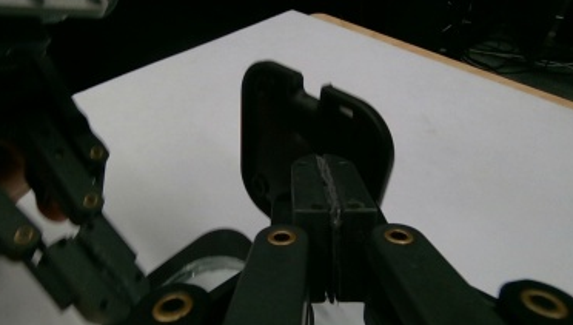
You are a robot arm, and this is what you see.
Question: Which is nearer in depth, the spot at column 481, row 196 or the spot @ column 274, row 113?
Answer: Of the spot at column 481, row 196 and the spot @ column 274, row 113, the one in front from the camera's view is the spot @ column 274, row 113.

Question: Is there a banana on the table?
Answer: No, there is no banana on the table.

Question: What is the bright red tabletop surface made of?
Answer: The tabletop surface isn't red; it is white or pale grey, and its material isn't clear from the photo.

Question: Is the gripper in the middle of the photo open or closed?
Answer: The gripper is closed, with its two fingertips pressed together or nearly so.

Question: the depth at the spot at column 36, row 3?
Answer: The camera is separated from the spot at column 36, row 3 by 0.110 meters.

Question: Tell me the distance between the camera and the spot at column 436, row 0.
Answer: In this image, the depth of the spot at column 436, row 0 is roughly 1.587 meters.

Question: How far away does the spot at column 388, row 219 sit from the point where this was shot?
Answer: Relative to the camera, the spot at column 388, row 219 sits at a depth of 0.259 meters.

